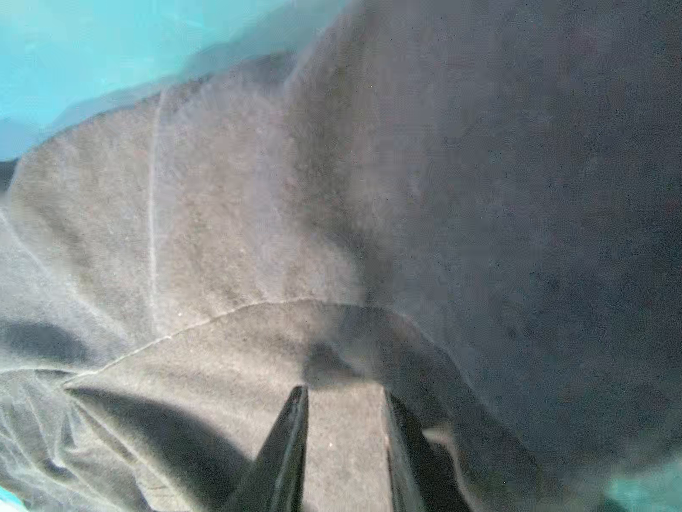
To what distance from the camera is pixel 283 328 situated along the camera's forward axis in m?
0.100

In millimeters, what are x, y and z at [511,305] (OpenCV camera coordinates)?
(43, 12, 74)

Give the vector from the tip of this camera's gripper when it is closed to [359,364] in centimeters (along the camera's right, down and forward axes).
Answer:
(0.8, -1.4, 0.0)

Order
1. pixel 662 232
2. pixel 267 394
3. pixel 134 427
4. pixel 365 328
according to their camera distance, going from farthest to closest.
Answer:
pixel 134 427, pixel 267 394, pixel 365 328, pixel 662 232

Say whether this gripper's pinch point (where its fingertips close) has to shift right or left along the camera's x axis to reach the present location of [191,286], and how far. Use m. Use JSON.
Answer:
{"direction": "left", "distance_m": 0.050}

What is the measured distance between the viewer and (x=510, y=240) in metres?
0.069

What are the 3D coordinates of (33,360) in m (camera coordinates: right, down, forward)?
(-0.159, 0.050, 0.148)

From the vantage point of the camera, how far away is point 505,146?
0.062 m

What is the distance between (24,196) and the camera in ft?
0.354

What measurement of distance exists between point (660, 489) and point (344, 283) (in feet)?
0.312

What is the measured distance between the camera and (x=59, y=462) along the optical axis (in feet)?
0.598

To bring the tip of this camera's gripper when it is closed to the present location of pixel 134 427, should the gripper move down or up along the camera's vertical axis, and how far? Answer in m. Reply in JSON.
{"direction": "down", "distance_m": 0.030}

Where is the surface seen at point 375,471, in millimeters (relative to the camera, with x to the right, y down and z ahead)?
(13, 76, 111)

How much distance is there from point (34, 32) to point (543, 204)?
0.157 metres

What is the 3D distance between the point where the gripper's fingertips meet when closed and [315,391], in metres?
0.012

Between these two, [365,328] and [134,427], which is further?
[134,427]

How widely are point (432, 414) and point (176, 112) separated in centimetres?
11.6

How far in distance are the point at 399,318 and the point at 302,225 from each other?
1.53 inches

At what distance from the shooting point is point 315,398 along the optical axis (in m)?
0.106

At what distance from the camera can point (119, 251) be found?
0.351 feet

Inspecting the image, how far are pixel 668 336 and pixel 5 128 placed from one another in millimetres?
213

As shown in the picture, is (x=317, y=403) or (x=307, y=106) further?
(x=317, y=403)

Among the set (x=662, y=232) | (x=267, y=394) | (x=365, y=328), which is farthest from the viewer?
(x=267, y=394)

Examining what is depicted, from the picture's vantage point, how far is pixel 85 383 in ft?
0.474

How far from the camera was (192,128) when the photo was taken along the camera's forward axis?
8.2 cm

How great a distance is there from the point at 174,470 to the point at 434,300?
0.148 metres

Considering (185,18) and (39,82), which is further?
(39,82)
